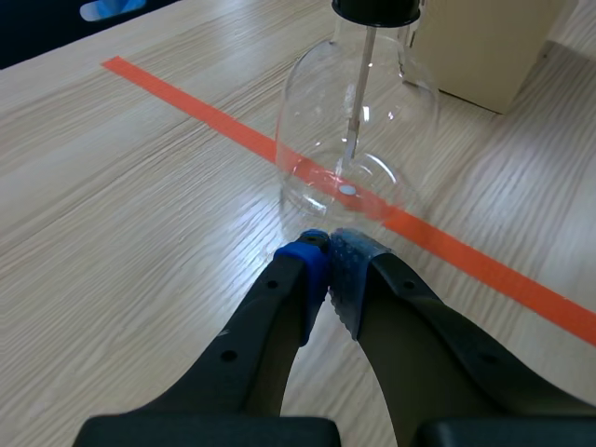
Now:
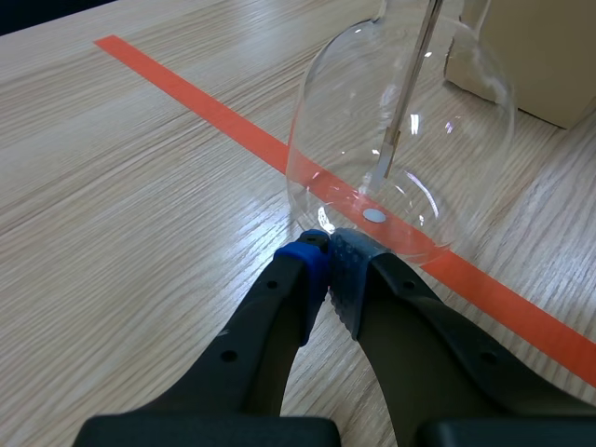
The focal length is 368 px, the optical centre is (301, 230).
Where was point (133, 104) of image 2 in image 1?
[143, 114]
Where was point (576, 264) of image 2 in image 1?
[506, 216]
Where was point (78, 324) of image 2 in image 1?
[123, 283]
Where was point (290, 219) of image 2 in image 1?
[281, 196]
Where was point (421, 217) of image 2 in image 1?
[384, 188]
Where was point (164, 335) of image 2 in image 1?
[190, 287]
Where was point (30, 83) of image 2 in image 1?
[53, 102]
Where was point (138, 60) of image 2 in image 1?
[142, 77]
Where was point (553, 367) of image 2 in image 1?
[485, 289]
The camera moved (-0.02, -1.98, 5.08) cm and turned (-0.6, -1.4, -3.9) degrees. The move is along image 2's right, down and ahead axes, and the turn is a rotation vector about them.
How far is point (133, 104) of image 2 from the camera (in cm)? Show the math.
Match in image 1: (143, 114)
Lens distortion: small
Corrected for the turn = (143, 114) rotated by (0.6, 1.4, 3.9) degrees = (161, 101)
Parallax in x = 161 - 133 = 28 px
Pixels from centre = 161 - 301 = -140 px
Depth = (focal length · move right - pixels from centre · move ahead) / parallax = (368 · (-0.02) - (-140) · 5.08) / 28 = (-7.36 - (-711.2)) / 28 = 703.84 / 28 = 25.1 cm
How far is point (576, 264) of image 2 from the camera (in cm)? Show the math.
Match in image 1: (506, 216)
Lens distortion: small
Corrected for the turn = (506, 216) rotated by (0.6, 1.4, 3.9) degrees = (519, 226)
Parallax in x = 519 - 576 = -57 px
Pixels from centre = 519 - 301 = 218 px
Depth = (focal length · move right - pixels from centre · move ahead) / parallax = (368 · (-0.02) - 218 · 5.08) / (-57) = (-7.36 - 1107.44) / (-57) = -1114.8 / (-57) = 19.6 cm
